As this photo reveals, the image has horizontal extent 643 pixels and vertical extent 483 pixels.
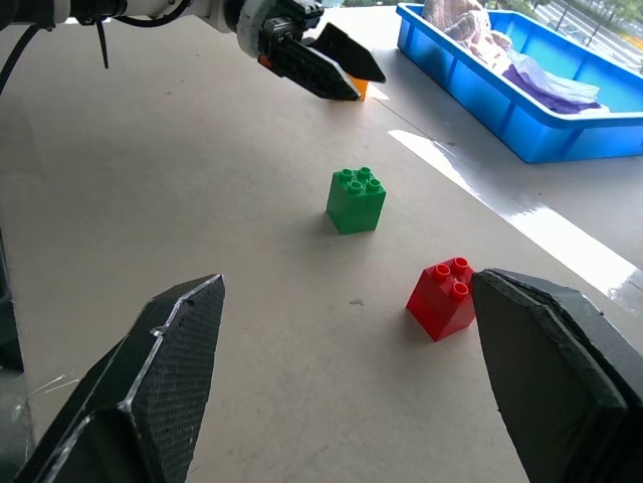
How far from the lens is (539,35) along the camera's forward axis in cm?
63.9

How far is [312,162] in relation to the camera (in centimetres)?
36.8

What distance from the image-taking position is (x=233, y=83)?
46.3 centimetres

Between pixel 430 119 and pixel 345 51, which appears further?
pixel 430 119

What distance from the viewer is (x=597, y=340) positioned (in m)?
0.06

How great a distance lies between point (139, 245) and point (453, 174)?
0.948ft

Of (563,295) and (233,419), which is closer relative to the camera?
(563,295)

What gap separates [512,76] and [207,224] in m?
0.43

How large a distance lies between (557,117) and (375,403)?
0.34 meters

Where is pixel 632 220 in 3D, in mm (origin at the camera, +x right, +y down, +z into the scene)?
(306, -20, 375)

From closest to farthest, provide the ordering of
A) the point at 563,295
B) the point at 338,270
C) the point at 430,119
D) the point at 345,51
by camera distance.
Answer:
1. the point at 563,295
2. the point at 338,270
3. the point at 345,51
4. the point at 430,119

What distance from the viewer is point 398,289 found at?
0.878ft

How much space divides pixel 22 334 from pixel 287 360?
144mm

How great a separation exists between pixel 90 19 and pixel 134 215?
163 mm

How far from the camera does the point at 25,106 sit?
1.210ft

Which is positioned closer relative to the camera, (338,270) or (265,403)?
(265,403)

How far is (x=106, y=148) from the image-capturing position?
0.34 meters

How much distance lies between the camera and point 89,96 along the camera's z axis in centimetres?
39.9

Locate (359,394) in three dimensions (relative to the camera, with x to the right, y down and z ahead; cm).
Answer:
(2.3, 8.1, 20.9)

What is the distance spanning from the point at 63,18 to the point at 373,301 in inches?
11.79

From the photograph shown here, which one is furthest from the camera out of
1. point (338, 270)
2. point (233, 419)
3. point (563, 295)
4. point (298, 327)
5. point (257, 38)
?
point (257, 38)

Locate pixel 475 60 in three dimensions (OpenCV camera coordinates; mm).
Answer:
(189, -213, 460)

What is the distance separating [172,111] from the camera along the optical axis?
400 mm
